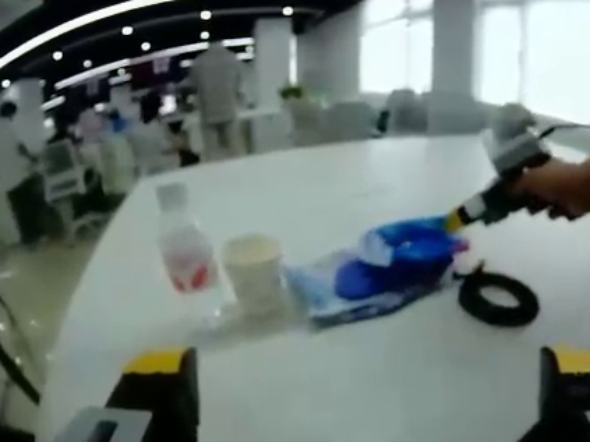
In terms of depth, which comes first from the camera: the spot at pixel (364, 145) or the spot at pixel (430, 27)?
spot at pixel (364, 145)
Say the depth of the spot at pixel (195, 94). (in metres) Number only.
2.55
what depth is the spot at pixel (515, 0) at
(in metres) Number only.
1.61
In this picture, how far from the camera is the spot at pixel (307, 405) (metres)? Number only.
0.23
